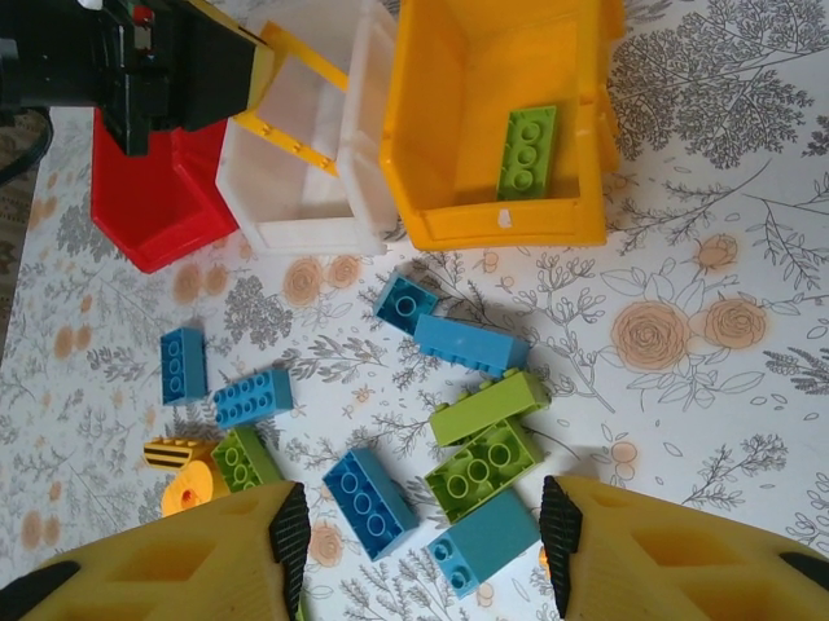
Rotate the picture 90 degrees clockwise. Does the blue brick near column 378, row 514 end up below or above the green brick near column 531, row 128? Answer in JSON. -> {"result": "above"}
With image rows numbered from the top starting at zero, is the row number of the green brick near column 531, row 128 smaller than that of the blue brick near column 378, row 514? Answer in JSON. -> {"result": "yes"}
One person says the green brick near column 531, row 128 is left of the blue brick near column 378, row 514 in the camera view; another says right. Which word did the mistaken person use: left or right? Answer in JSON. -> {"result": "left"}
